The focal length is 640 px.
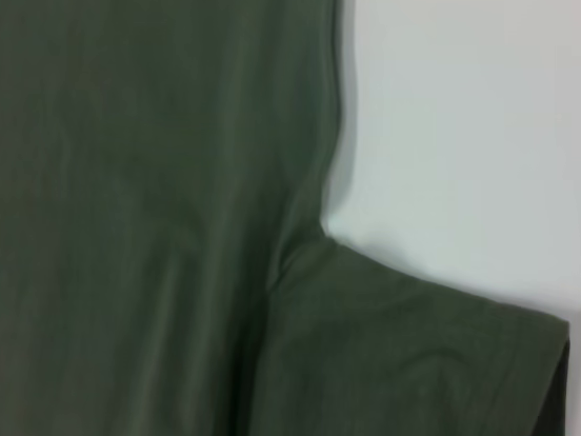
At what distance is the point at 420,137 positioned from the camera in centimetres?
23.6

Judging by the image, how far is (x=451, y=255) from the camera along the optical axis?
21.6 cm

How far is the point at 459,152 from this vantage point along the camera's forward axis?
0.23 metres

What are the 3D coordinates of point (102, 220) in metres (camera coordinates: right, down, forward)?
(-0.076, 0.001, 0.262)

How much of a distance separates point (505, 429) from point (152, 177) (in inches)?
6.41

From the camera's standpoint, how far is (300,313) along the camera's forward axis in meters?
0.22

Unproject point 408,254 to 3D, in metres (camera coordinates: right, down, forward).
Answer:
(0.041, 0.013, 0.220)

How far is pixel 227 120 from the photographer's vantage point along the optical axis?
263 millimetres

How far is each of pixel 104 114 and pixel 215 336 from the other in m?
0.12

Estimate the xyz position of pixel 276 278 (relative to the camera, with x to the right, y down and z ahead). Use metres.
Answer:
(-0.005, 0.022, 0.230)

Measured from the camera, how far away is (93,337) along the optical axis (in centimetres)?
24.2

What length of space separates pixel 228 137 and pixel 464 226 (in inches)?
3.98

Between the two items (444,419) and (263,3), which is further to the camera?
(263,3)

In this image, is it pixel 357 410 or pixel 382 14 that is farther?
pixel 382 14

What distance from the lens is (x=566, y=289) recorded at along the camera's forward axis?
7.93 inches

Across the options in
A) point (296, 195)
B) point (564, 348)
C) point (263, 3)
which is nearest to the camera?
point (564, 348)

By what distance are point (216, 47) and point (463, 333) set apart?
0.16 metres

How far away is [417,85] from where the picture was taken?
24.4cm

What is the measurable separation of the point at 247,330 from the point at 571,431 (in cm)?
10.8

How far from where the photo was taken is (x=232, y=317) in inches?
9.01

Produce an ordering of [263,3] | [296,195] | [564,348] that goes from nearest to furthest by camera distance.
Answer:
[564,348]
[296,195]
[263,3]

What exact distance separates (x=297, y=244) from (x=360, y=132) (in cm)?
5.0

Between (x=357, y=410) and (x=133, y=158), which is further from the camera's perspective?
(x=133, y=158)
